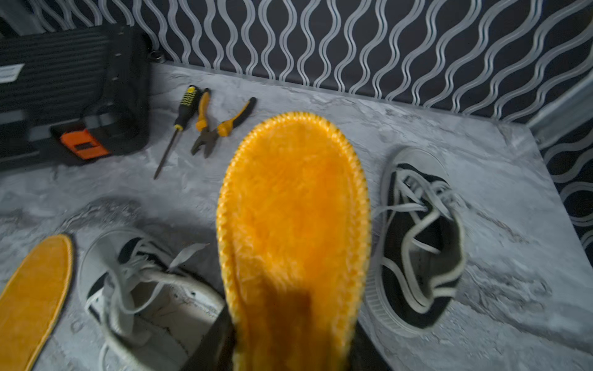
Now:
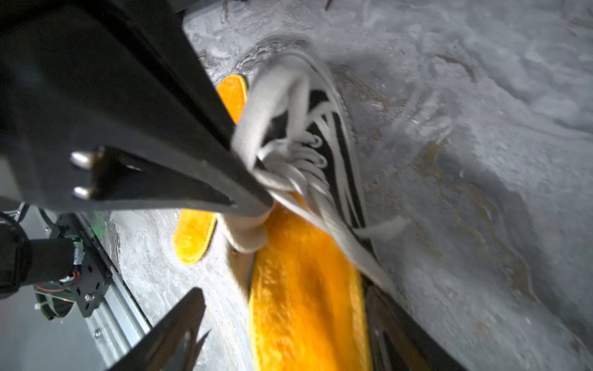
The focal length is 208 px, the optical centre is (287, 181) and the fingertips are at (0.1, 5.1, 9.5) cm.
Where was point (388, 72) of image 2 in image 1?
[199, 223]
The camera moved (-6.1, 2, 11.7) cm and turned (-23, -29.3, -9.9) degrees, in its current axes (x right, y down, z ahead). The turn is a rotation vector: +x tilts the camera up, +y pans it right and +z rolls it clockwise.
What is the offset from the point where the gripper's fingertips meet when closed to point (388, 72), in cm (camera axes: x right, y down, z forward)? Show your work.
Same point in image 1: (199, 223)
Lens distortion: small
Corrected for the turn = (199, 223) rotated by (23, 29.3, 9.9) degrees = (313, 131)
Disparity in x = 313 − 388 = -75 px
Pixels from centre = 313 − 287 = 26 px
Depth = (focal length × move right − pixels from centre × move ahead) ÷ disparity = (208 × (-6.1) − 26 × 11.7) ÷ (-75) = (-1268.8 − 304.2) ÷ (-75) = -1573 ÷ (-75) = 21.0 cm
Right of the camera ≈ 10.2 cm
Down from the camera ≈ -10.2 cm
From the fingertips = (right, down, depth) − fingertips = (10.2, -10.2, 21.0) − (0.1, 5.1, 9.5) = (10.1, -15.3, 11.5) cm
Is that point where the fingertips would close? no
